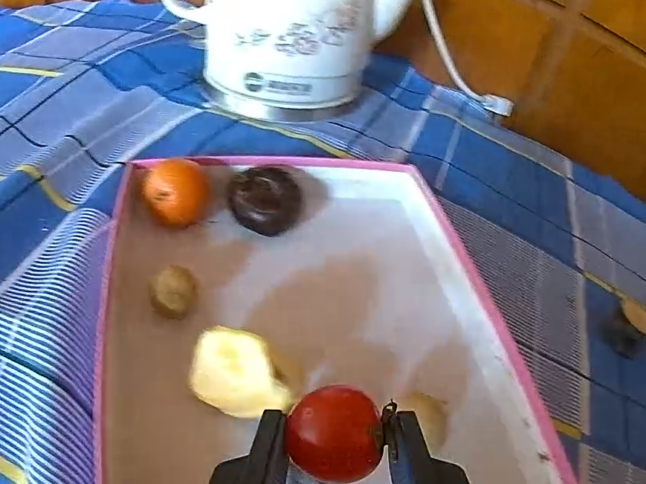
In reality, the glossy red cherry tomato @ [333, 427] is 0.9 in wide.
Checking the glossy red cherry tomato @ [333, 427] against the small orange @ [176, 189], the one with less depth is the glossy red cherry tomato.
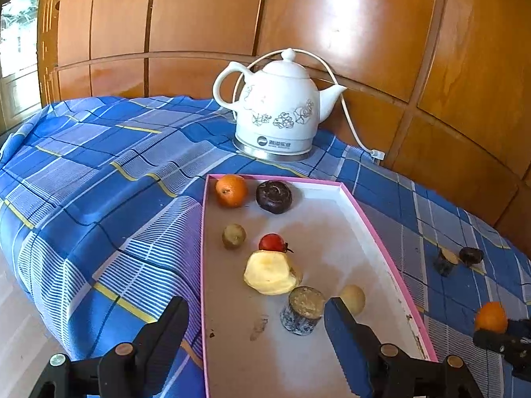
In reality, the small orange @ [232, 190] is 1.5 in wide.
Checking the tomato @ [272, 242] against the small orange @ [232, 190], the one with less depth is the tomato.
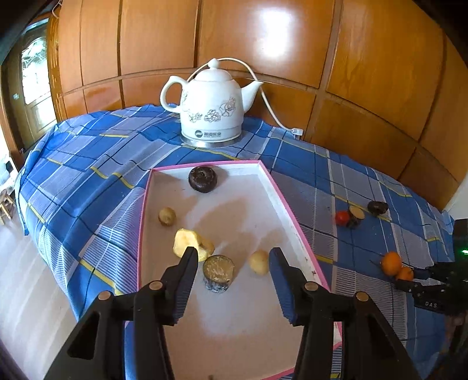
In reality, the dark round fruit @ [202, 177] is 1.7 in wide.
Checking the pink-rimmed tray @ [236, 334] against the white kettle @ [213, 106], the one with less depth is the pink-rimmed tray.
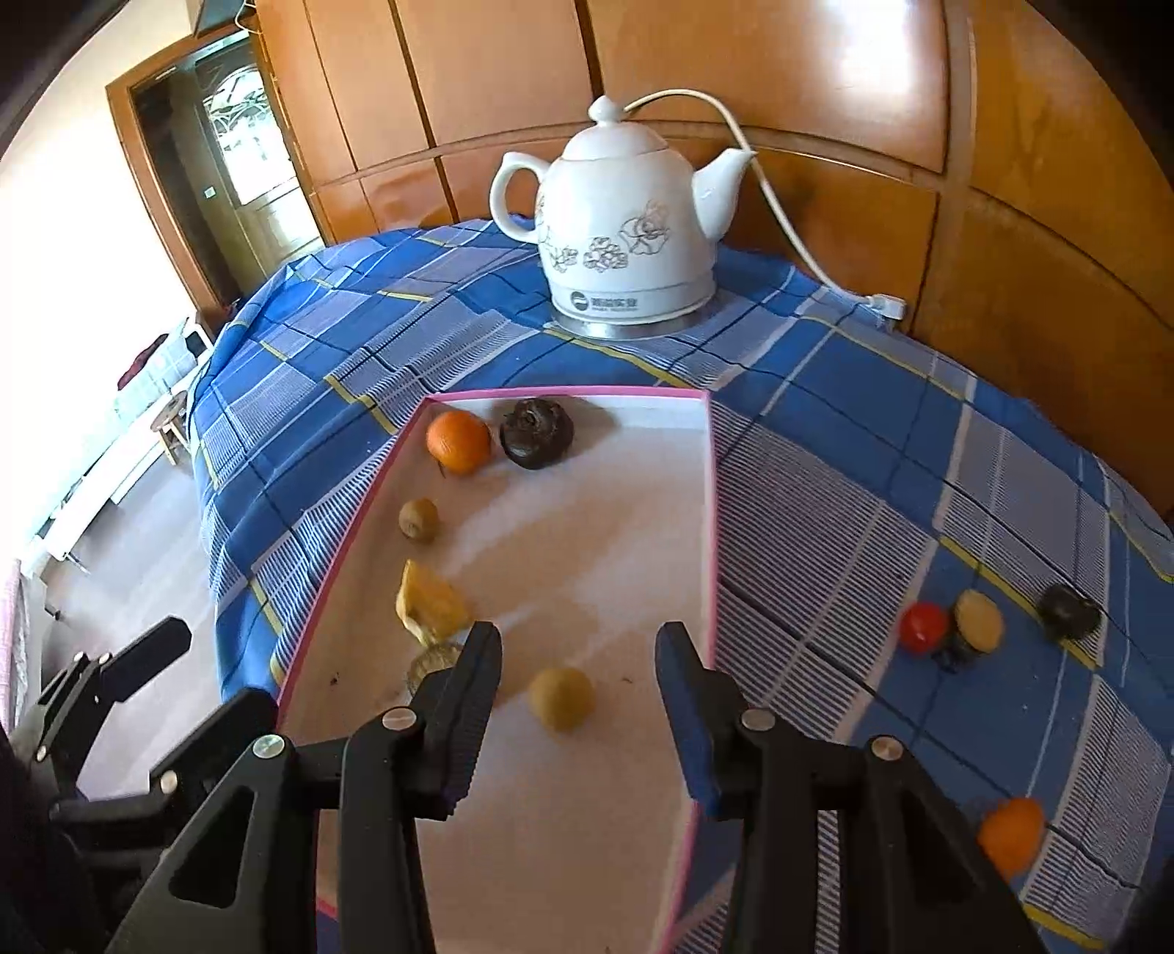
In reality, the dark fruit @ [536, 432] is 1.7 in wide.
Checking the pink-rimmed tray @ [569, 842] against the dark fruit @ [536, 432], the one with less depth is the pink-rimmed tray.
